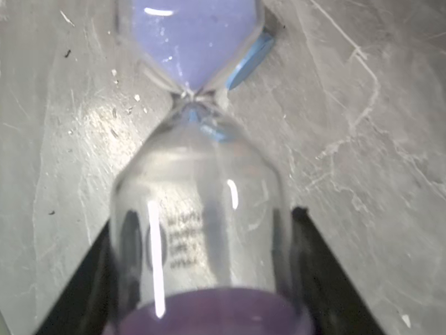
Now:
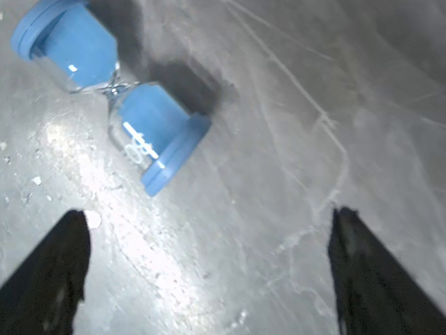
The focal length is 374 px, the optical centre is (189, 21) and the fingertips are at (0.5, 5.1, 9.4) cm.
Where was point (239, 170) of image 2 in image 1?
[289, 92]
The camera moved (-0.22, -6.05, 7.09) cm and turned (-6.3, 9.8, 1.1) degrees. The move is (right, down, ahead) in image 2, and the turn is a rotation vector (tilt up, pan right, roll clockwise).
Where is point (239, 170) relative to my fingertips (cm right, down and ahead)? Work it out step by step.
Match in image 1: (289, 92)
Lens distortion: small
Corrected for the turn = (289, 92) rotated by (6.3, -9.8, -1.1) degrees = (223, 47)
Shift in y = 47 - 170 = -123 px
Pixels from centre = 47 - 21 = 26 px
Depth = (focal length × move down - pixels from centre × move ahead) / shift = (374 × (-6.05) - 26 × 7.09) / (-123) = (-2262.7 - 184.34) / (-123) = -2447.04 / (-123) = 19.9 cm
Right of the camera ≈ 2.6 cm
Down from the camera ≈ 7.4 cm
Offset = (right, down, depth) - fingertips = (2.6, 7.4, 19.9) - (0.5, 5.1, 9.4) = (2.1, 2.3, 10.5) cm
Would the fingertips close on that exact spot? no
